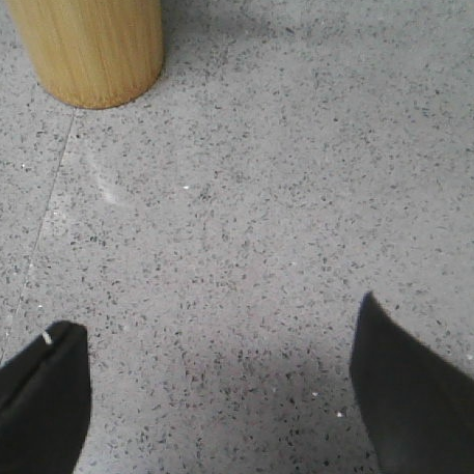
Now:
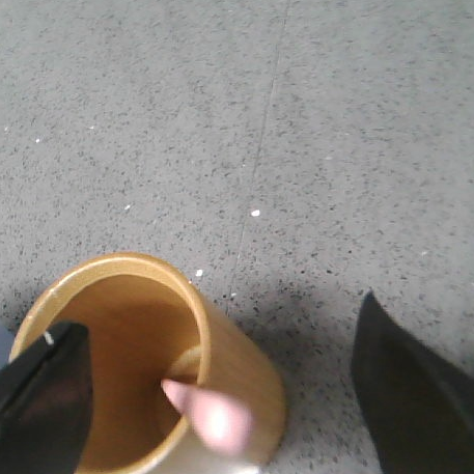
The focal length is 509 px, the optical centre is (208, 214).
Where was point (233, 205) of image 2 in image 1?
out of view
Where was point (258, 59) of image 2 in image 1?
out of view
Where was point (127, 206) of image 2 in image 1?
out of view
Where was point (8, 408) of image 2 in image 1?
on the gripper
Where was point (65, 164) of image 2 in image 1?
out of view
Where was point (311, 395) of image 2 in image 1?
[185, 47]
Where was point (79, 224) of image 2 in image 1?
out of view
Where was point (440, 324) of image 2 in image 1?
[286, 4]
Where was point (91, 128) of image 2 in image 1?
out of view
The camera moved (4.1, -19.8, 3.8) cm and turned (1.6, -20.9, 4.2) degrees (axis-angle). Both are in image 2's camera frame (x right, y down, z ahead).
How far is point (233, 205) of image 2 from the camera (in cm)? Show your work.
Same point in image 1: out of view, so can't triangulate
Depth by eye ≈ 35.1 cm
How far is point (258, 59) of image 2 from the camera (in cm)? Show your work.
Same point in image 1: out of view, so can't triangulate
Depth by eye ≈ 40.7 cm
